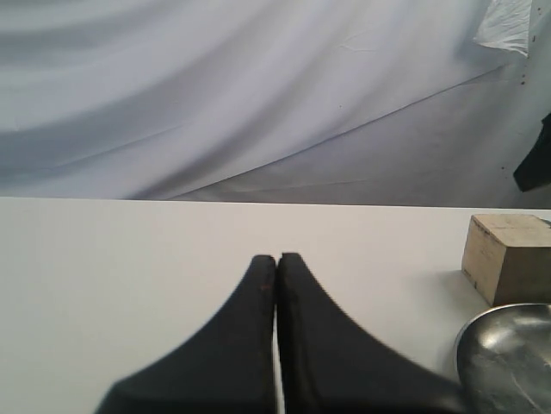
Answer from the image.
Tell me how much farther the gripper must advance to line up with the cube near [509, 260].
10.6 inches.
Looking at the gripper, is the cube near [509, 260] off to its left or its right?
Right.
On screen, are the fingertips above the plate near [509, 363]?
Yes.
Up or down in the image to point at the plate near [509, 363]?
Down.
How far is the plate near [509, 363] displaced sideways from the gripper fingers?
8.0 inches to the right.
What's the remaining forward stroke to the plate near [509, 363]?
7.6 inches.
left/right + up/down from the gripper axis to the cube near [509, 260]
9.0 inches to the right; 5.6 inches down.
